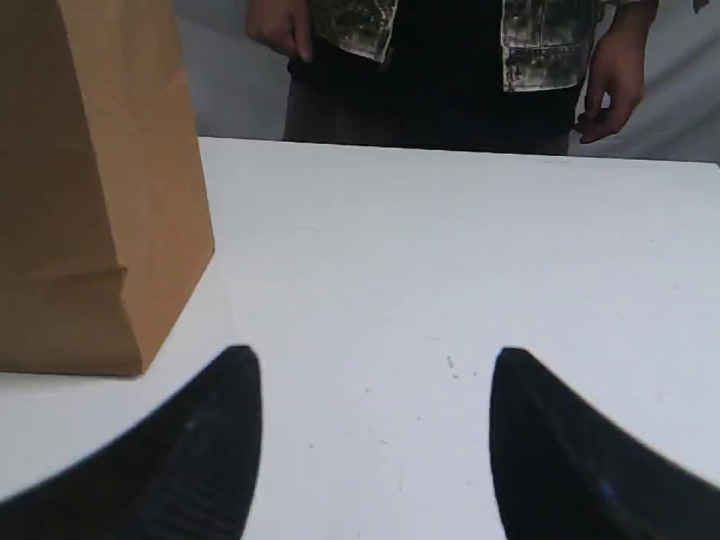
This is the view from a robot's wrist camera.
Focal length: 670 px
How far into the scene is point (416, 35), counting from the camera?

745 mm

Give the depth of point (400, 112) relative to the camera.

790 mm

Find the depth of point (199, 233).

479 mm

Which is farther from the spot the photo was taken from, point (586, 514) or point (132, 136)?

point (132, 136)

Q: distance between point (707, 366) and point (48, 88)?

408 mm

Next, the distance between point (199, 233) and point (416, 35).

397 mm

Tell me how far it is between point (586, 514) and point (400, 112).

748 mm

